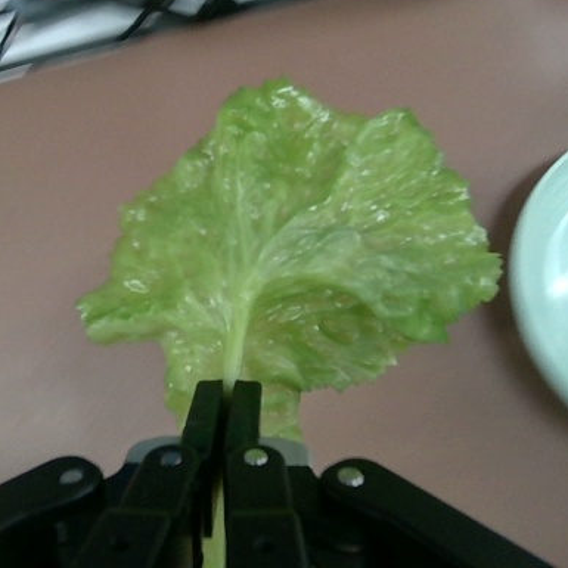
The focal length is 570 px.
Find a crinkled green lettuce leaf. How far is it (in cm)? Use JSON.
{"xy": [309, 244], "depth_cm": 17.4}
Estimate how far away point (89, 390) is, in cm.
35.9
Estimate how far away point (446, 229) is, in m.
0.176
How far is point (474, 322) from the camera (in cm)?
35.3
